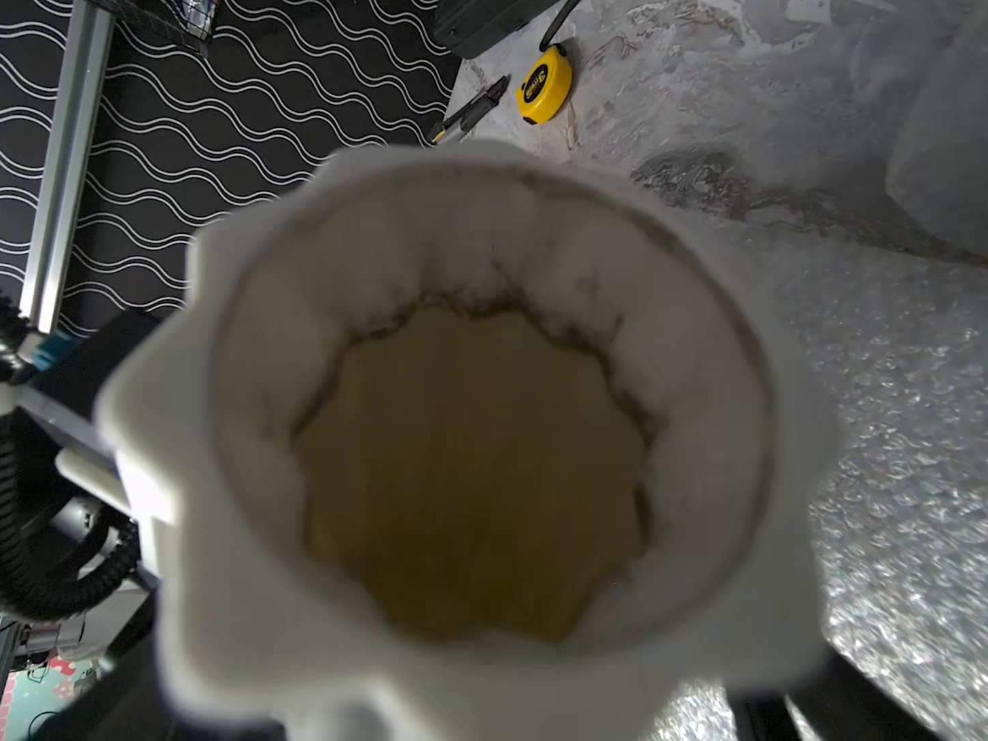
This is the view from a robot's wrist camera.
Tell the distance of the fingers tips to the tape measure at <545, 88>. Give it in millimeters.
approx. 422 millimetres
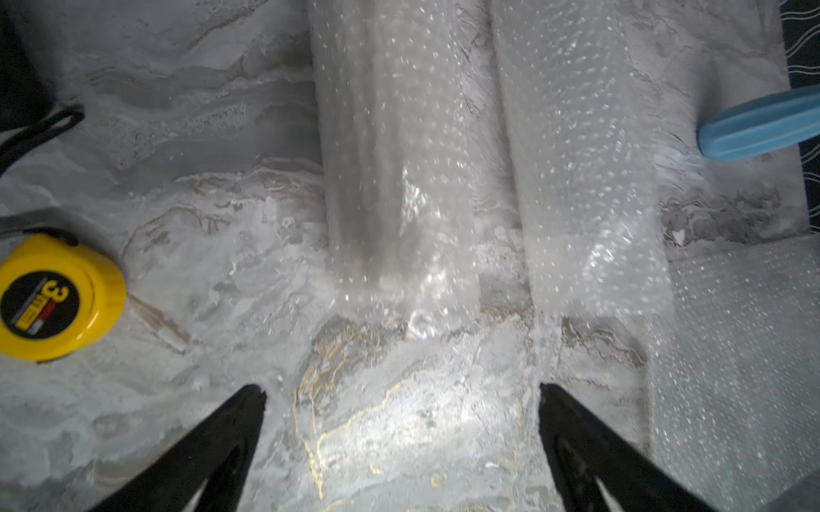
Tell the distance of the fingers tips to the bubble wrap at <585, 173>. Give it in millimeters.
approx. 198 millimetres
